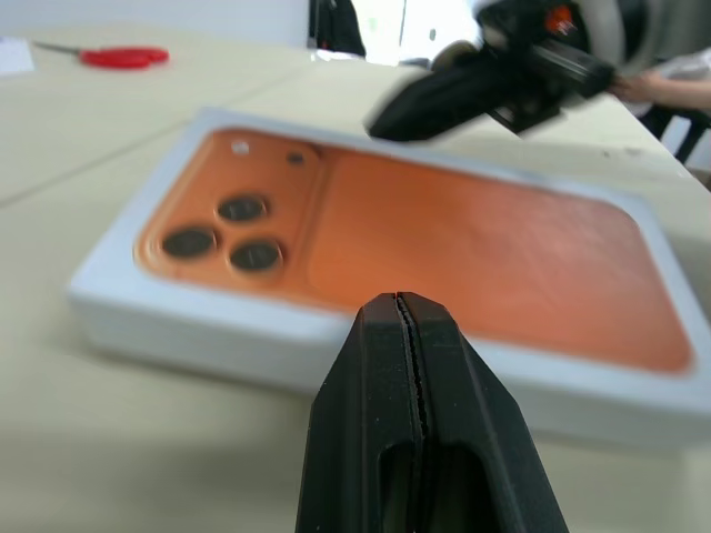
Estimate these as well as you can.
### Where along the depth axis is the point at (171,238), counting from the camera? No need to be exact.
Somewhere near 0.13 m.

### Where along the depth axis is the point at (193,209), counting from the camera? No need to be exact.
Somewhere near 0.14 m.

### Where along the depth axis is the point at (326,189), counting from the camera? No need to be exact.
Somewhere near 0.15 m.

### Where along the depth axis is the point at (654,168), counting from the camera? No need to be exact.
Somewhere near 0.38 m.

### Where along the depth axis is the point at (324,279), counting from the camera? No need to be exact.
Somewhere near 0.12 m.

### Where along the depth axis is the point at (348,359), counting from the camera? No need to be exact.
Somewhere near 0.07 m.

